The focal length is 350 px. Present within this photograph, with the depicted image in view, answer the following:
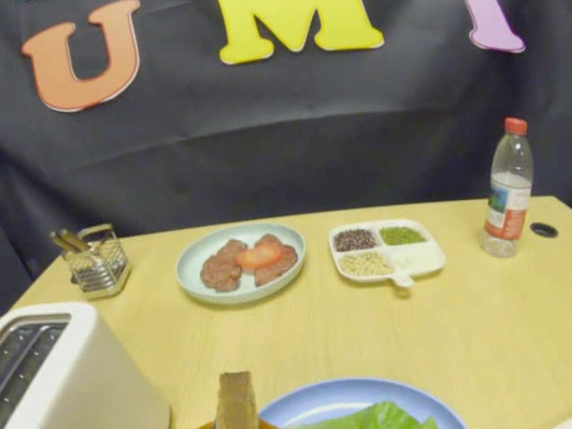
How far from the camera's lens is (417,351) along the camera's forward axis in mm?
321

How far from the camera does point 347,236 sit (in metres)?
0.55

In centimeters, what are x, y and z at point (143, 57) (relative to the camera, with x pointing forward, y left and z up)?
(64.9, 29.6, 41.9)

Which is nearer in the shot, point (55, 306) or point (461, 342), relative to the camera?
point (55, 306)

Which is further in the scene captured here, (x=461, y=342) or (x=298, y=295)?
(x=298, y=295)

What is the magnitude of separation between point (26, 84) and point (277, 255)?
0.78m

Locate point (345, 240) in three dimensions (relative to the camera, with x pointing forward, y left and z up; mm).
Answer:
(535, -93, -44)

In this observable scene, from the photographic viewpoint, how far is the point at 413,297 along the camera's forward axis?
41.2 cm

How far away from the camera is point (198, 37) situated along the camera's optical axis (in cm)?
64.4

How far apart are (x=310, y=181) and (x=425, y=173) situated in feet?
0.91

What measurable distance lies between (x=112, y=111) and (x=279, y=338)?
663mm

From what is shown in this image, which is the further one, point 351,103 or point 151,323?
point 351,103

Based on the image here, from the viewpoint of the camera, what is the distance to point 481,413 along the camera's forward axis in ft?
0.74

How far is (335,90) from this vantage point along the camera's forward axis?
2.310 ft

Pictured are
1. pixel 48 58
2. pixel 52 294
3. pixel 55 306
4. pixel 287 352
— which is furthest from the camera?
pixel 48 58

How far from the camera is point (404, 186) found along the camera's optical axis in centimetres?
78.4

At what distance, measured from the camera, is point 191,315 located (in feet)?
1.38

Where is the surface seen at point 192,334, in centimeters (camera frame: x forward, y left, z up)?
(38.0, 11.1, -16.3)

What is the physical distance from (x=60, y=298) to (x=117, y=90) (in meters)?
0.52

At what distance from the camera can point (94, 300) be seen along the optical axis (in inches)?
18.77

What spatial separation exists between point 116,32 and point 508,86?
916mm

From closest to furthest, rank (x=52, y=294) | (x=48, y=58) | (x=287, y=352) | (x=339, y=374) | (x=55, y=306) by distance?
(x=55, y=306) < (x=339, y=374) < (x=287, y=352) < (x=52, y=294) < (x=48, y=58)

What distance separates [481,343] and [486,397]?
0.08 m
